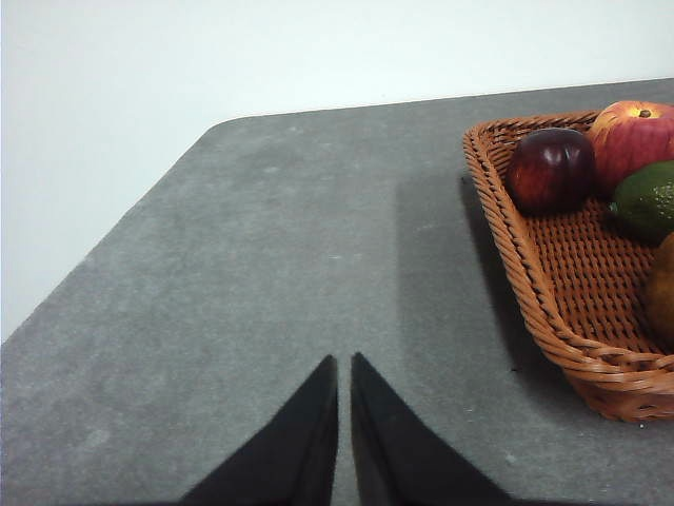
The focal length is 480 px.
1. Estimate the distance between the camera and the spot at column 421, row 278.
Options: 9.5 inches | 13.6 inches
13.6 inches
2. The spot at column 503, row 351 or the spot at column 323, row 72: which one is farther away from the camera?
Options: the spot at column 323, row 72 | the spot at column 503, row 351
the spot at column 323, row 72
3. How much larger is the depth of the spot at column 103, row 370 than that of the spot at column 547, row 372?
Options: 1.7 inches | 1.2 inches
1.7 inches
